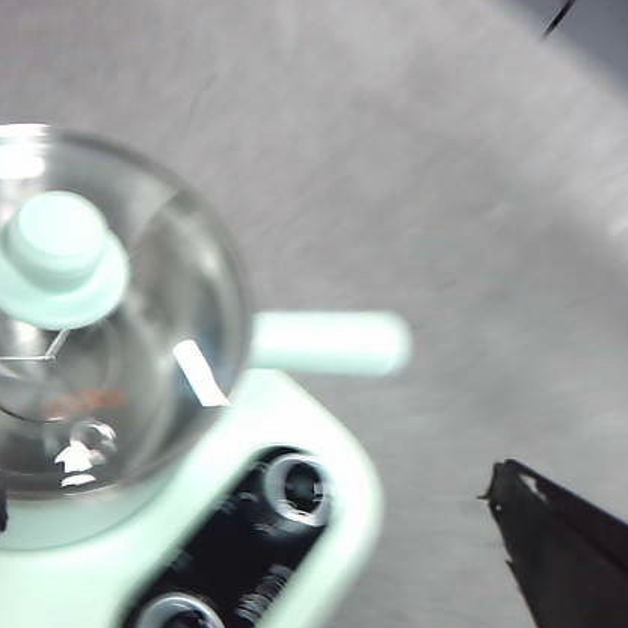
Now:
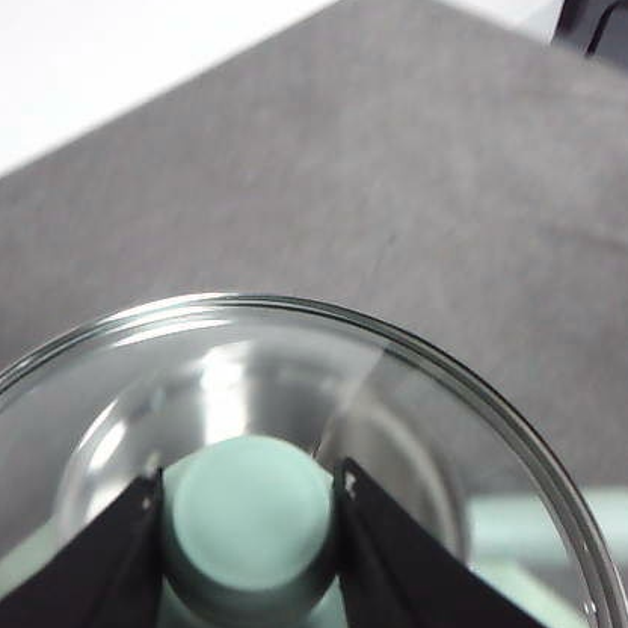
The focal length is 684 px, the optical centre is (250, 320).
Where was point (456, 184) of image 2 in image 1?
[278, 37]
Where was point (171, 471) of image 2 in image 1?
moved
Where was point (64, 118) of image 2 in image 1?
out of view
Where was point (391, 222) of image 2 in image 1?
[211, 64]
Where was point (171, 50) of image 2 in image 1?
out of view
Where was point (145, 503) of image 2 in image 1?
on the gripper
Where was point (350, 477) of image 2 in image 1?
on the gripper
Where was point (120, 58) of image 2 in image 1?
out of view
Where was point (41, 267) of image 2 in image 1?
out of view
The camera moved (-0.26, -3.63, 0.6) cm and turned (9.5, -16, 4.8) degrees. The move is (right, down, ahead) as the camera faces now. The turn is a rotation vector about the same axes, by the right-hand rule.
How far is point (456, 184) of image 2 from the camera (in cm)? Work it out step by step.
Same point in image 1: (278, 37)
Lens distortion: small
With the camera's turn undone = (278, 37) rotated by (-9.5, 16, -4.8) degrees = (450, 144)
Disparity in y = 144 − 184 = -40 px
Pixels from centre = 144 − 320 = -176 px
Depth = (focal length × move down − pixels from centre × move ahead) / disparity = (684 × (-3.63) − (-176) × 0.6) / (-40) = (-2482.92 − (-105.6)) / (-40) = -2377.32 / (-40) = 59.4 cm
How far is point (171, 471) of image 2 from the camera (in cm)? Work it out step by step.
Same point in image 1: it moved, so can't triangulate
Estimated depth ≈ 11.6 cm
